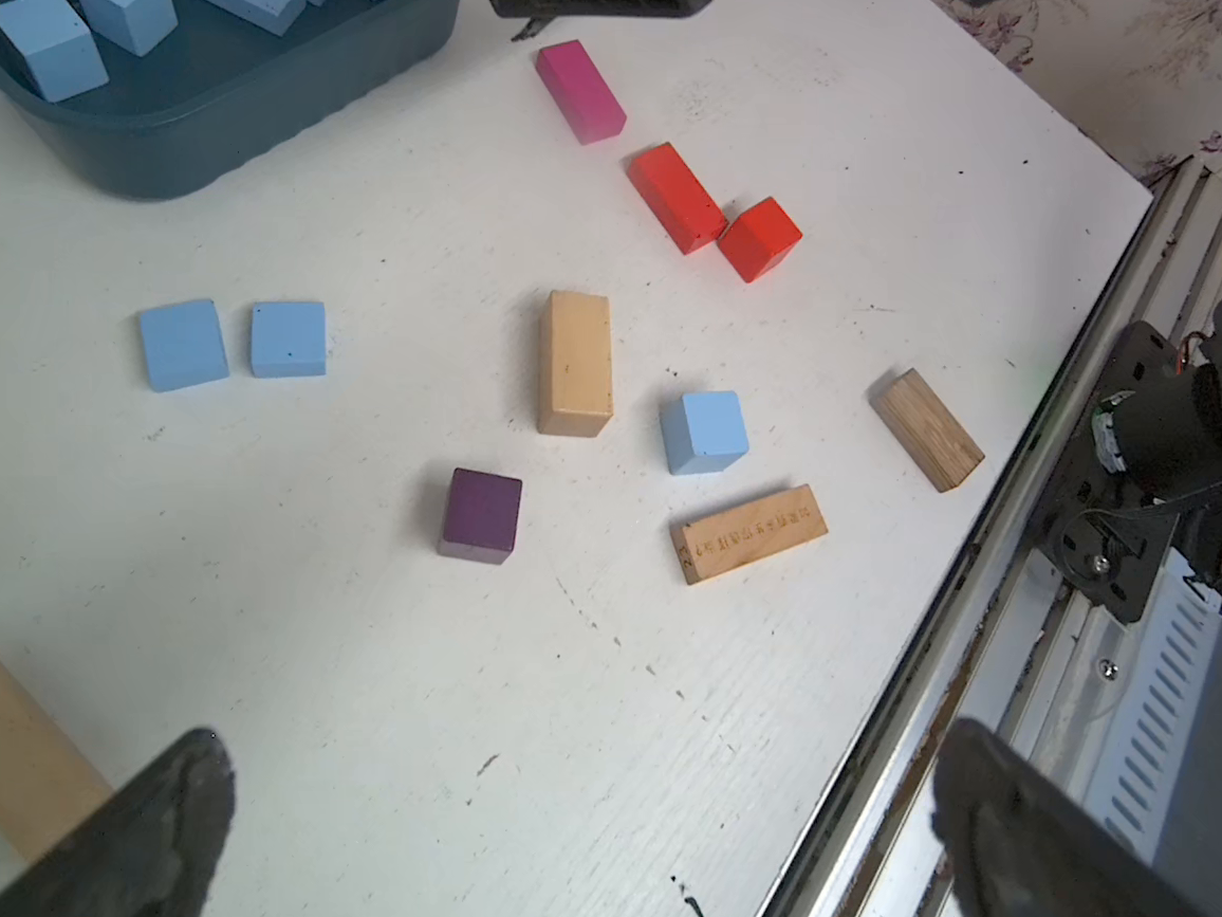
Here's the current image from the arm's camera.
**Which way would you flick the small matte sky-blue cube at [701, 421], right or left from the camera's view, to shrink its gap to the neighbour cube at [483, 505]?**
Left

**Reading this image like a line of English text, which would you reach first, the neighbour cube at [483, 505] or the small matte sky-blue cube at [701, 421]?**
The neighbour cube

